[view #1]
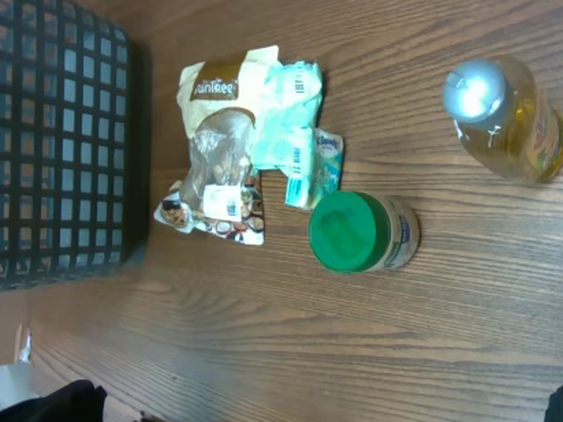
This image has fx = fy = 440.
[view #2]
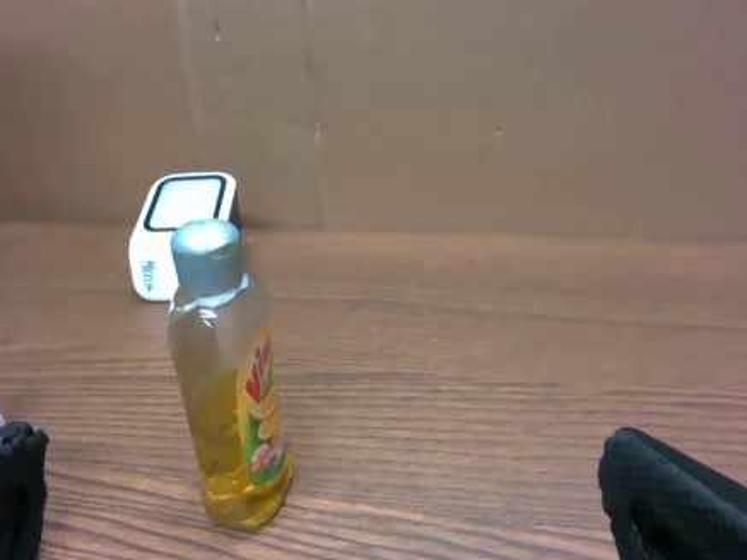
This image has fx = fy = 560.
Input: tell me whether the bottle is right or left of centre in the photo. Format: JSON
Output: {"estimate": "left"}
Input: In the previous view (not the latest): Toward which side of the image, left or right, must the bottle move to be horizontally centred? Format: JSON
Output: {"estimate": "left"}
